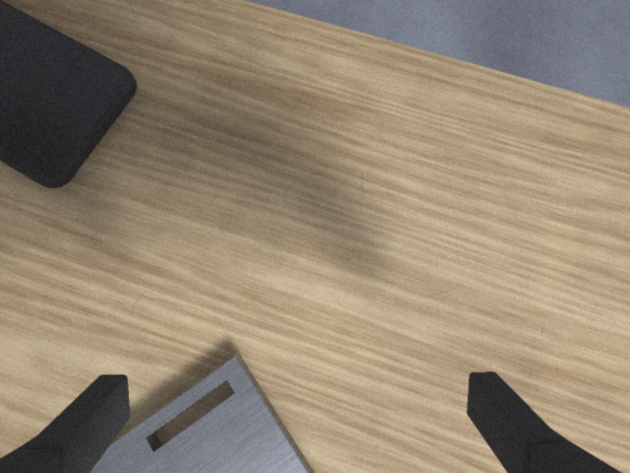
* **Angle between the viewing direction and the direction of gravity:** 13 degrees
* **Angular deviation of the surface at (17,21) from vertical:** 90 degrees
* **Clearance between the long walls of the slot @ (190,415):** 0.6 centimetres
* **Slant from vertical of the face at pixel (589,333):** 90 degrees
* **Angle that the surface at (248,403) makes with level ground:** 0 degrees
